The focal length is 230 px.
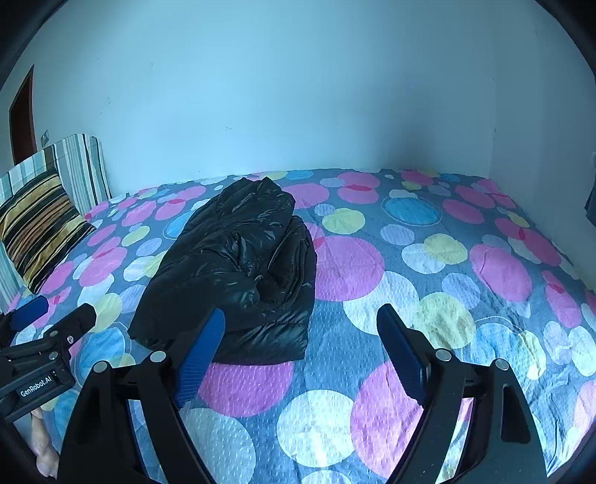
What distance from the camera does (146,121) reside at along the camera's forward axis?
69.3 cm

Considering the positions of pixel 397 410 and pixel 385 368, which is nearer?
pixel 397 410

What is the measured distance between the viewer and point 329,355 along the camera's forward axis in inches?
9.92

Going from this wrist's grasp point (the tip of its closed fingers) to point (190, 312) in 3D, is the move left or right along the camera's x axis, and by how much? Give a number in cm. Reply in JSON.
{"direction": "left", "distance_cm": 10.4}

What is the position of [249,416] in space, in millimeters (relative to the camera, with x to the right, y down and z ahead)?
(-53, 170, 186)

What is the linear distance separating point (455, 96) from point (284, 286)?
3.066ft

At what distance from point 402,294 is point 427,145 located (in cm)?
69.8

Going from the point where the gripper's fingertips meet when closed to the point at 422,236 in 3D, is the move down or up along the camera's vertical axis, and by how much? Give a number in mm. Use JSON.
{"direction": "up", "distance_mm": 64}

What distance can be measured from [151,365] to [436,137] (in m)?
0.977

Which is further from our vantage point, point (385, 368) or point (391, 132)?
point (391, 132)

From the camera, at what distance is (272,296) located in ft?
0.767

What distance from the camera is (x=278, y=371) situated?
0.767 feet

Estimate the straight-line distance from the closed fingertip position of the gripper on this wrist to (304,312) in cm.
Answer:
12.8

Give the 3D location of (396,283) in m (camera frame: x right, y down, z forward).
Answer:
(0.152, 0.053, 0.342)

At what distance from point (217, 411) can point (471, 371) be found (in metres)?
0.236

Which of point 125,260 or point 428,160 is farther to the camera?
point 428,160

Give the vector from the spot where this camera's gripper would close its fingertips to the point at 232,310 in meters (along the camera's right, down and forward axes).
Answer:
(-0.060, 0.015, 0.058)

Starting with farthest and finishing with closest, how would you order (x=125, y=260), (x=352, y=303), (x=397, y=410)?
(x=125, y=260) > (x=352, y=303) > (x=397, y=410)

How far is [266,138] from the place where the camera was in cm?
75.5

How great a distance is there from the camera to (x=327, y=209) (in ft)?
1.804

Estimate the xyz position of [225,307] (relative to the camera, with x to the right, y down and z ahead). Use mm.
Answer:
(-65, 50, 186)

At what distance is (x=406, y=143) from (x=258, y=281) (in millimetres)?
779

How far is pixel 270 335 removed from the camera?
9.20 inches

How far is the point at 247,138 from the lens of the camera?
0.757 m

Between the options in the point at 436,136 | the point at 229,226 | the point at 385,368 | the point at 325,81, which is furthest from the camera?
the point at 436,136

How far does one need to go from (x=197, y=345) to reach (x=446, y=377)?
0.093m

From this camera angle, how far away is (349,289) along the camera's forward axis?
0.345 metres
